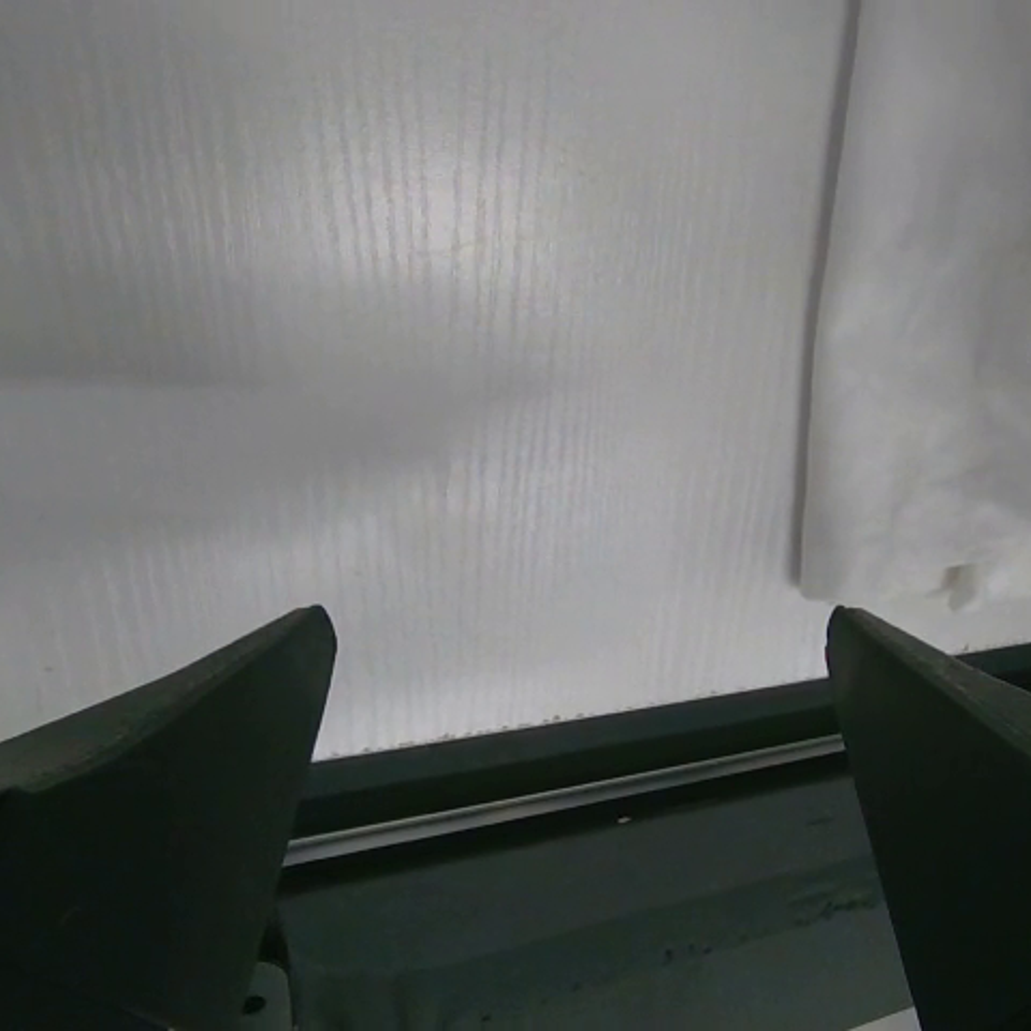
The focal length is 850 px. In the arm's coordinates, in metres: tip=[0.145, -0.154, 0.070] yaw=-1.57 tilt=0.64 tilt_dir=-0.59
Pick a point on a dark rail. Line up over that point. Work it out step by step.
Dark rail: at (602, 785)
Going straight down, the gripper lands at: (483, 516)
Offset right in the picture: about 0.033 m
Offset up in the picture: about -0.091 m
Picture right, in the arm's axes = (cos(yaw), sin(yaw)) = (cos(-1.57), sin(-1.57)) = (0.001, -1.000)
Picture up, in the arm's axes = (-sin(yaw), cos(yaw)) = (1.000, 0.001)
Move = offset right * picture right + offset up * picture up = 0.033 * (0.001, -1.000) + (-0.091) * (1.000, 0.001) = (-0.091, -0.033) m
Goal = tip + move = (0.145, -0.154) + (-0.091, -0.033) = (0.054, -0.187) m
Length of the move = sqrt((-0.091)^2 + (-0.033)^2) = 0.097 m
Lined up already (within 0.02 m)? 0.097 >= 0.02, so no
